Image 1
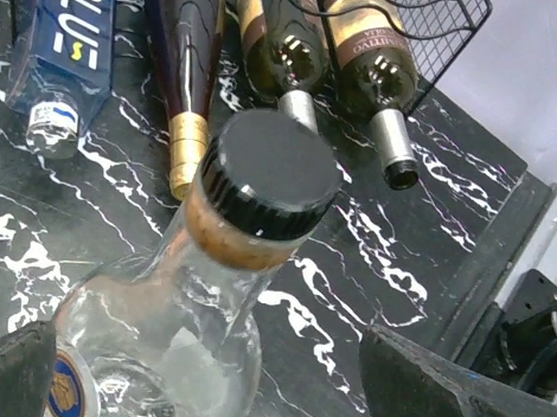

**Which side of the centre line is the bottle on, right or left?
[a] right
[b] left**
[b]

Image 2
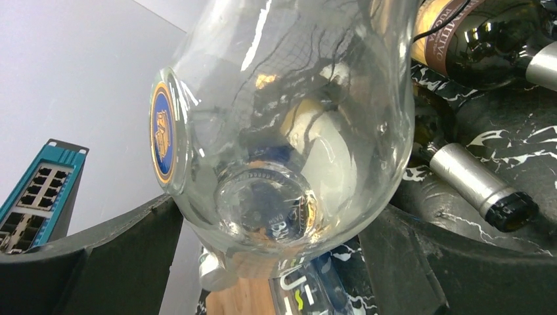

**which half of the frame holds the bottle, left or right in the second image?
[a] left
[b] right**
[b]

